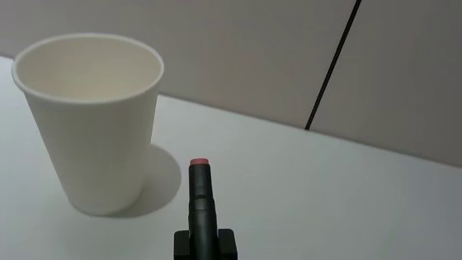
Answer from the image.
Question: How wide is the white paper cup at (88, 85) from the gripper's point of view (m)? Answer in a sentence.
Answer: Width-wise, the white paper cup at (88, 85) comes in at 0.078 m.

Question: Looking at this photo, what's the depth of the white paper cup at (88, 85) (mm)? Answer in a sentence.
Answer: The white paper cup at (88, 85) is at a depth of 240 mm.

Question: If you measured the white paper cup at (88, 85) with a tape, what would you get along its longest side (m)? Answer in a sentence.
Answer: The overall length of the white paper cup at (88, 85) works out to 0.123 m.

